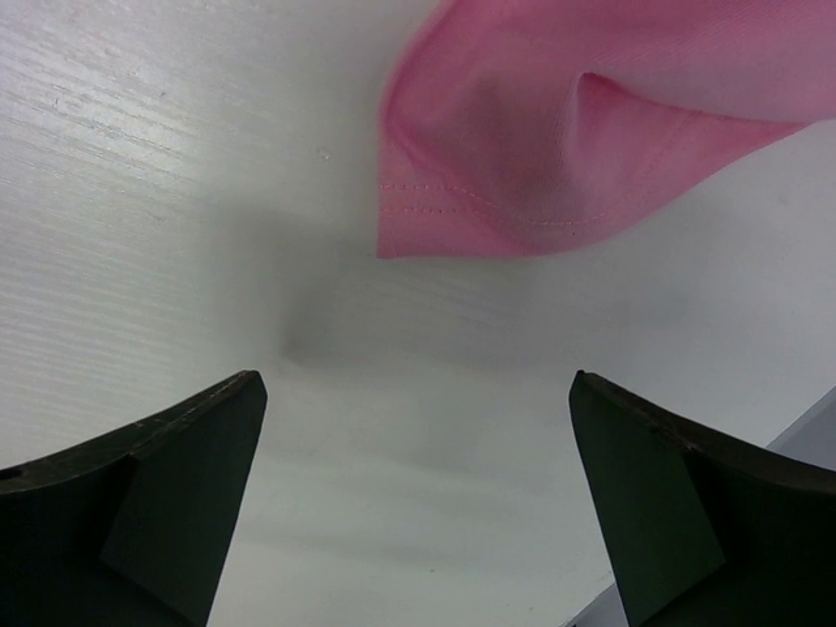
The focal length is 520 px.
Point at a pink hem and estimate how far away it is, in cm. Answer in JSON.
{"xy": [575, 145], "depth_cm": 10.6}
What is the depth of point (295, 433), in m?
0.18
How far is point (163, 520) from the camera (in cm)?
9.3
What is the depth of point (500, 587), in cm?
25.9
